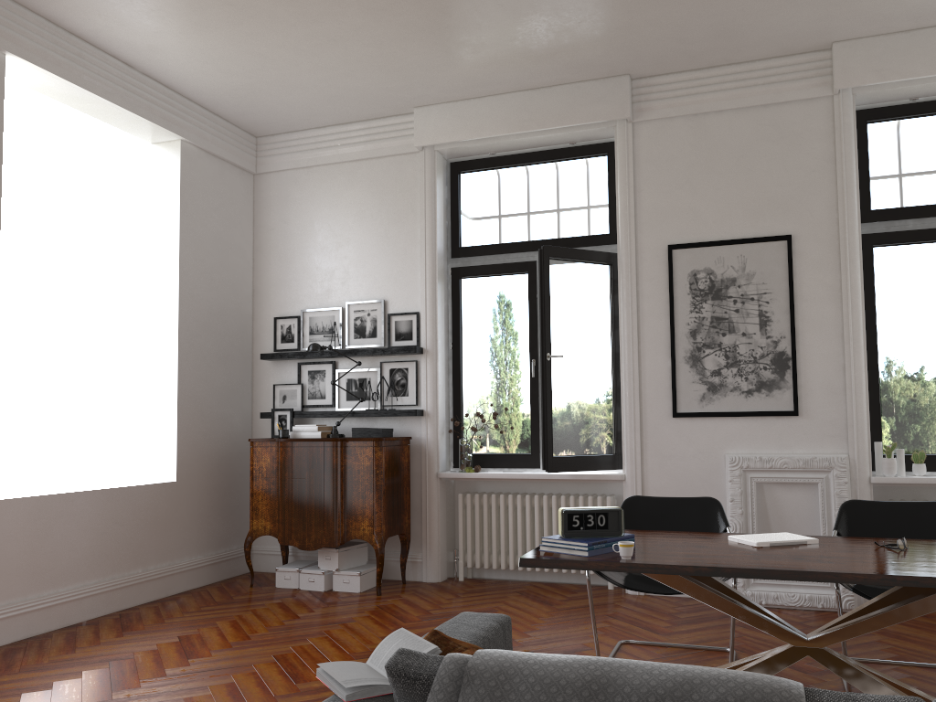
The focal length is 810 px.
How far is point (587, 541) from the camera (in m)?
3.540
